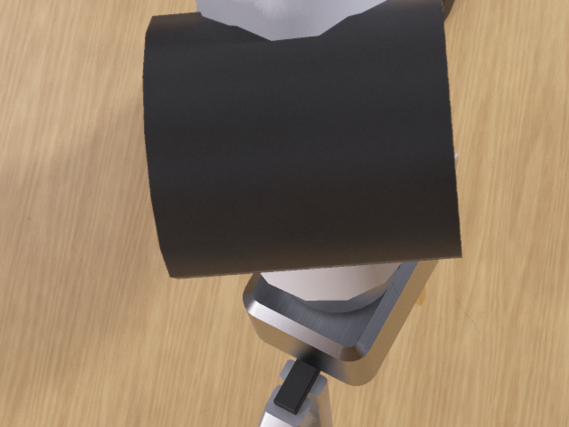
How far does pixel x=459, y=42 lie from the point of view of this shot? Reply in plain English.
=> It's roughly 1200 mm from the lens.
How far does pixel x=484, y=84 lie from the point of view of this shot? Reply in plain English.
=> It's roughly 1191 mm from the lens.
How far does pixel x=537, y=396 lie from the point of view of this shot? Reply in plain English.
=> It's roughly 1139 mm from the lens.
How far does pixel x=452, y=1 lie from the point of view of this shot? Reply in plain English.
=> It's roughly 1197 mm from the lens.
